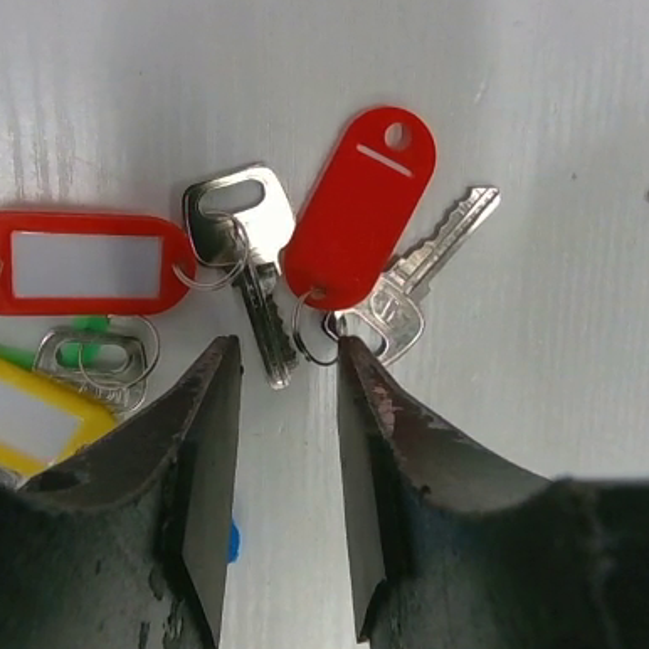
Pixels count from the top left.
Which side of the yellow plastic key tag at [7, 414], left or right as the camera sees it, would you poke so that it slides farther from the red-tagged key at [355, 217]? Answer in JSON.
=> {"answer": "right"}
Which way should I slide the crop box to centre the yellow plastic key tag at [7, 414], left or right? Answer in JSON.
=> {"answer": "left"}
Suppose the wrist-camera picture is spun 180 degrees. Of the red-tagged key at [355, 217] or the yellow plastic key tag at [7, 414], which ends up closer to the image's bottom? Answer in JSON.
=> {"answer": "the red-tagged key"}
